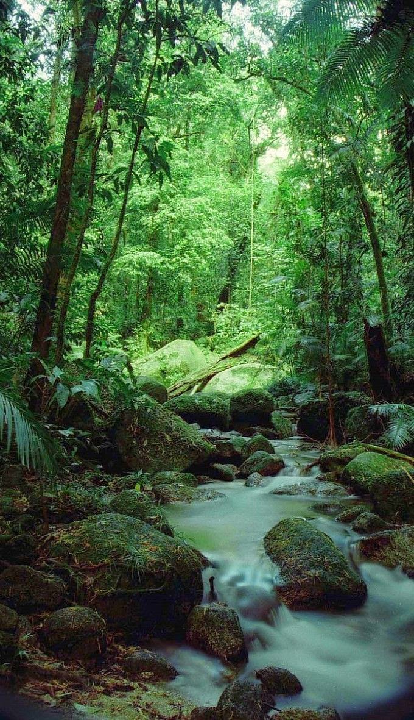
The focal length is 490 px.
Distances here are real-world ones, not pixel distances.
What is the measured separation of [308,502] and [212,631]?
3491 mm

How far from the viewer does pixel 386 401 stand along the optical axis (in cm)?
868

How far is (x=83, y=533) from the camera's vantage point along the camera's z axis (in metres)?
3.39

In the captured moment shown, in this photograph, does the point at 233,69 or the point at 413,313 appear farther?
the point at 233,69

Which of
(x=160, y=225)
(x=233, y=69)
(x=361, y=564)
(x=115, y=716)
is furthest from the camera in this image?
(x=160, y=225)

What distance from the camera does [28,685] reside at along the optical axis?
7.32ft

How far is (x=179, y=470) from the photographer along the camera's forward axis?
710 centimetres

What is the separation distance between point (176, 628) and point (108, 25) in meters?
5.51

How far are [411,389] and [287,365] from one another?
725 cm

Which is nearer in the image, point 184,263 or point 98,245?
point 98,245

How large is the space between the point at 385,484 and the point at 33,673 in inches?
176

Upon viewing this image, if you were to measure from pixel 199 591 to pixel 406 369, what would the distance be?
6.91 metres

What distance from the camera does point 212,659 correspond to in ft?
9.80

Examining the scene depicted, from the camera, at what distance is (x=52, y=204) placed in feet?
16.9

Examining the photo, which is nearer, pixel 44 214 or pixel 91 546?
pixel 91 546

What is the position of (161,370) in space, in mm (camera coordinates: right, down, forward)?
(-1634, 368, 17406)

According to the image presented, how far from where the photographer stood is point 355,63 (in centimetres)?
229

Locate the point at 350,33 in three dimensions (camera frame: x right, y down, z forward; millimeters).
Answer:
(661, -1504, 2258)

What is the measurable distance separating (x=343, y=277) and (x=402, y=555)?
873 centimetres

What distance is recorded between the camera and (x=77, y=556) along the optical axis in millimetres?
3188

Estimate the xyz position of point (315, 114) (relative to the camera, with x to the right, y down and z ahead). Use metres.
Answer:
(2.41, -5.48, 10.93)

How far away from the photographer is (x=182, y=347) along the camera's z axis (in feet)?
60.4

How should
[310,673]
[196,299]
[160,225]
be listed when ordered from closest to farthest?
1. [310,673]
2. [160,225]
3. [196,299]
